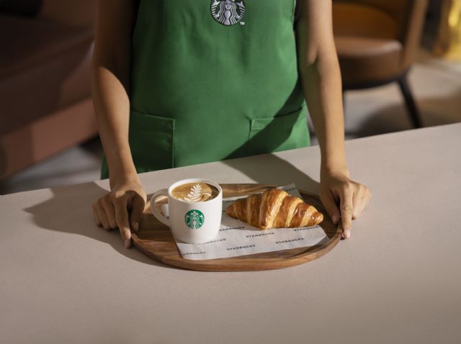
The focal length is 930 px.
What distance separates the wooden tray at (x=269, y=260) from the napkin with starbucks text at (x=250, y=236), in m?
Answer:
roughly 0.09 m
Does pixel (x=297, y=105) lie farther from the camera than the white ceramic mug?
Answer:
yes
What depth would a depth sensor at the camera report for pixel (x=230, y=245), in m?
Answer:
About 1.56 m.
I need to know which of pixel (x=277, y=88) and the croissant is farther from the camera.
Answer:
Pixel (x=277, y=88), it's more distant.
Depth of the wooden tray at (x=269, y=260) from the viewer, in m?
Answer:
Looks like 1.52 m.
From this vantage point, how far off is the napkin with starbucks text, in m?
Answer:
That's 1.59 m.
